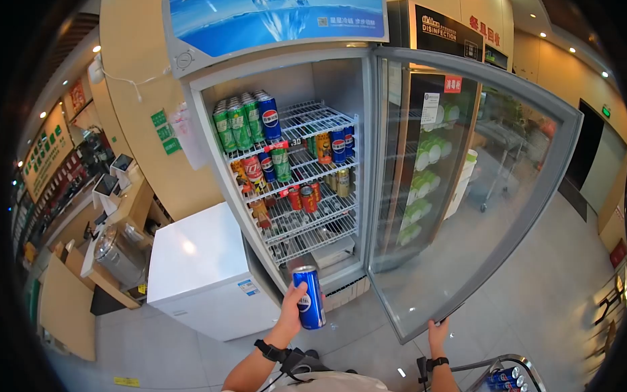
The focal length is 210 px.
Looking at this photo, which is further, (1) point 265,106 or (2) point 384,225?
(2) point 384,225

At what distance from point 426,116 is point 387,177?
0.294 metres

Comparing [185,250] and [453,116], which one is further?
[185,250]

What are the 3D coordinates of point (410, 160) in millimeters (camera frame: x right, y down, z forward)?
(474, -178, 932)

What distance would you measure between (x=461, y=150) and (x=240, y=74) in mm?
1076

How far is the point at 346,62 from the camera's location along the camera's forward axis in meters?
0.629

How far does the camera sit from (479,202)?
5.624 ft

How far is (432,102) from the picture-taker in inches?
23.23

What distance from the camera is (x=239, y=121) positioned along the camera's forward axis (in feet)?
1.937

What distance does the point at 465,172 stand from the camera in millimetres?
1418

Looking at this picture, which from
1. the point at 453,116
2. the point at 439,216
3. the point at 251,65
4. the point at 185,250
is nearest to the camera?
the point at 251,65

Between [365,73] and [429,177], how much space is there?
2.532ft

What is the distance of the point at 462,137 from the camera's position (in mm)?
848

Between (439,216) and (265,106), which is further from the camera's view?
(439,216)

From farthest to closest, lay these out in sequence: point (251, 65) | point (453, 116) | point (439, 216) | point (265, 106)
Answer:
point (439, 216), point (453, 116), point (265, 106), point (251, 65)

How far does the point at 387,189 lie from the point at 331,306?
3.079 ft

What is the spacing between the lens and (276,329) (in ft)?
1.178

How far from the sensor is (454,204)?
1640 millimetres

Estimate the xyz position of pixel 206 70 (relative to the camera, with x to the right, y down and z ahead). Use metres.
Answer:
(-0.257, -0.301, 0.378)

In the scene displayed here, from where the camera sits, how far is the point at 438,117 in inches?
32.90

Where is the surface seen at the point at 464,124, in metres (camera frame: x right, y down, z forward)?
(0.774, -0.384, 0.814)

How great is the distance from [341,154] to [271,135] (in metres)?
0.301

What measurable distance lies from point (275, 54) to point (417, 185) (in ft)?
3.260
